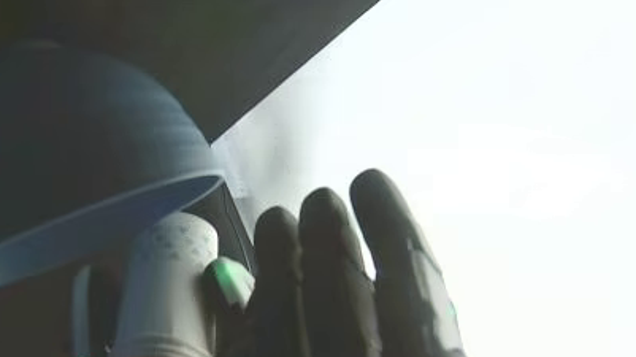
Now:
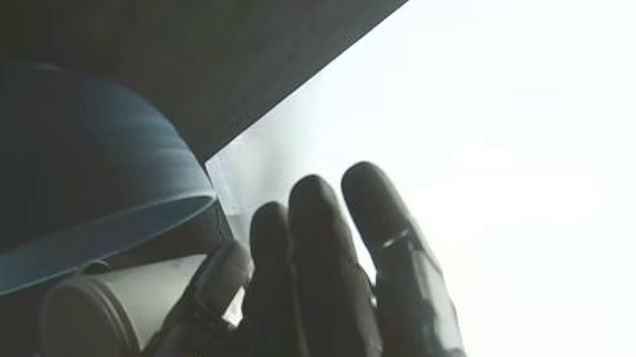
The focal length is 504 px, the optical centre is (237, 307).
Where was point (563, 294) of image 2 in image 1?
[579, 269]
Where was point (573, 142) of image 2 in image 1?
[590, 112]
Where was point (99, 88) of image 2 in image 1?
[101, 66]
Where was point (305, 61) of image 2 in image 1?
[312, 34]
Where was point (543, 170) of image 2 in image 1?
[558, 142]
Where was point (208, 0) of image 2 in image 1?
out of view
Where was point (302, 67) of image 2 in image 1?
[309, 41]
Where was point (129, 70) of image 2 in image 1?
[132, 48]
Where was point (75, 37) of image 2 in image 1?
[75, 14]
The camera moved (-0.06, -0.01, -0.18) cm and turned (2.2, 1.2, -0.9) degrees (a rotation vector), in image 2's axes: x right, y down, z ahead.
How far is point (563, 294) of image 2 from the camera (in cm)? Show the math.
Match in image 1: (579, 269)
Lens distortion: too large to triangulate
Estimated depth ≈ 34.2 cm
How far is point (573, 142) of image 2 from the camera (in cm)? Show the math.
Match in image 1: (590, 112)
Lens distortion: too large to triangulate
Estimated depth ≈ 29.2 cm
